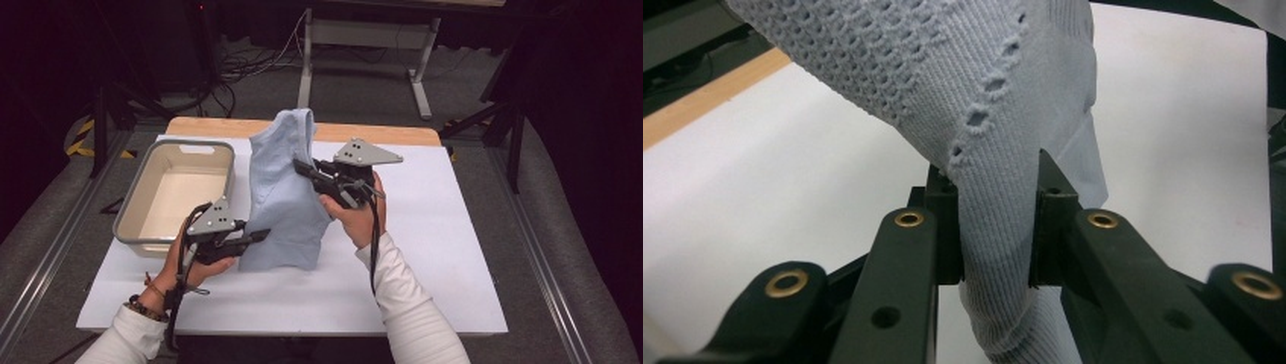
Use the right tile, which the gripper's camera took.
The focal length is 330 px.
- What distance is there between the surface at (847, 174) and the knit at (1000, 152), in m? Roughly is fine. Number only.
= 0.23
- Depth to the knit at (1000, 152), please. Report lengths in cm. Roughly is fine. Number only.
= 8
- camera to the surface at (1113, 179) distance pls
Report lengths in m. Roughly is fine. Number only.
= 0.26
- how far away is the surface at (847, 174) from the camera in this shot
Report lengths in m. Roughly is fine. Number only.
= 0.28
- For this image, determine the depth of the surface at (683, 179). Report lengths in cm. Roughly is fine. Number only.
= 28
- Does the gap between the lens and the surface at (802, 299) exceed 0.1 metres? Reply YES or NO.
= NO.
